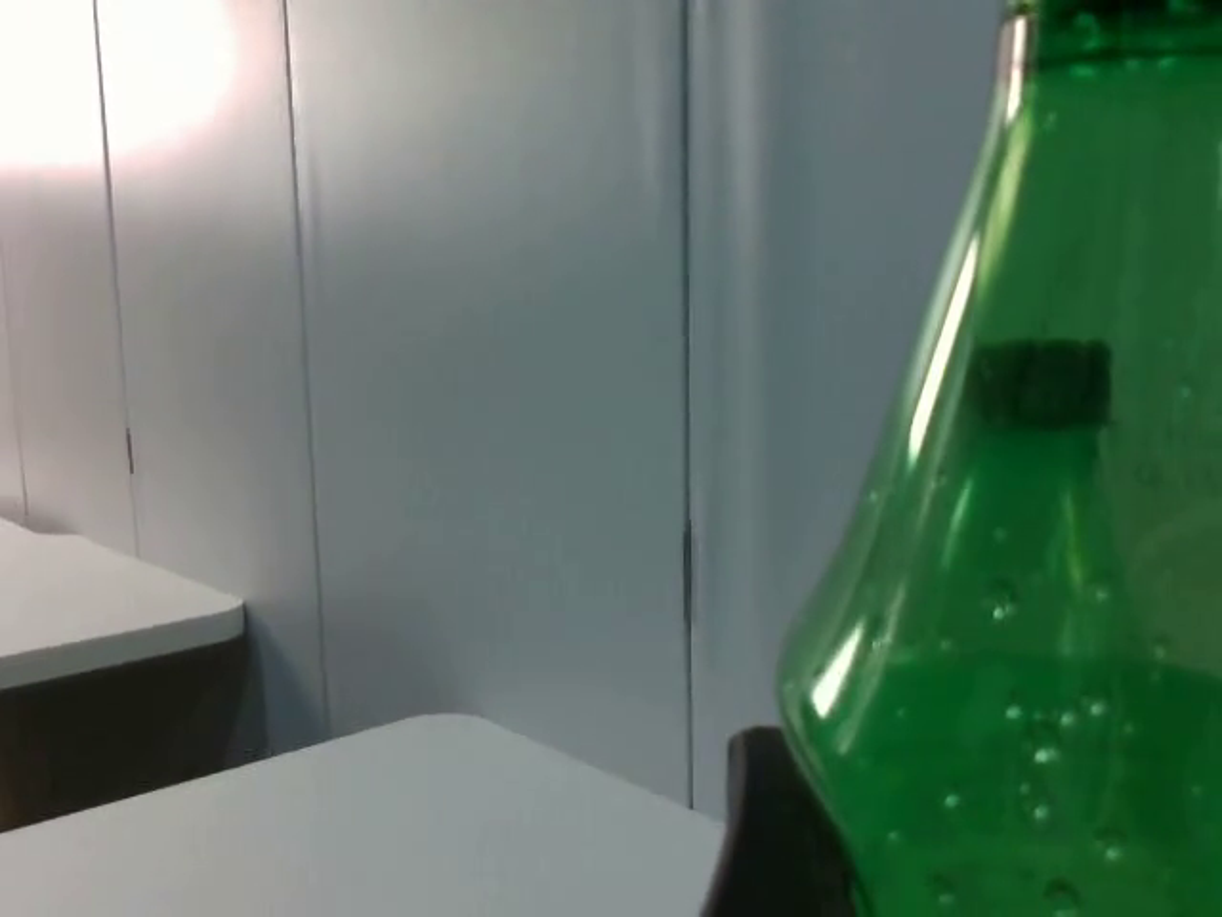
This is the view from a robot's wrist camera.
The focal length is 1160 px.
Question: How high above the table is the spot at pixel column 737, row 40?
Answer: 14.2 in

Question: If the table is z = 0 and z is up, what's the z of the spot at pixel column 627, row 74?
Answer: 14.0 in

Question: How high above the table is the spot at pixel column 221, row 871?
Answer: 0.0 in

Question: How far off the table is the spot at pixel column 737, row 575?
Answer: 4.9 in

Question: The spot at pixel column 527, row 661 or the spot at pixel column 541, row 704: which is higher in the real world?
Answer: The spot at pixel column 527, row 661

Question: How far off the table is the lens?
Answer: 10.1 in

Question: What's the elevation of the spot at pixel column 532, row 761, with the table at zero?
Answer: 0.0 in

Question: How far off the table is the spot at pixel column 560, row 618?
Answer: 3.0 in

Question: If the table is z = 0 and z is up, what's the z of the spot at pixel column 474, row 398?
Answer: 7.6 in

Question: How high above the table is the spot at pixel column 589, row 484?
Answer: 6.1 in

